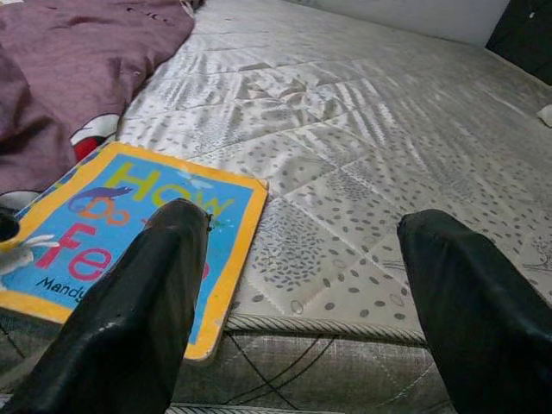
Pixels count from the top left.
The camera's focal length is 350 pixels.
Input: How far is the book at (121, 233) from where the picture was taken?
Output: approximately 25.7 cm
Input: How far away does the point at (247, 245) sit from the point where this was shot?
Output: approximately 28.1 cm
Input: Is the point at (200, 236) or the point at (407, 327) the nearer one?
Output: the point at (200, 236)
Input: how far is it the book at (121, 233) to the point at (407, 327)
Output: approximately 22.4 cm
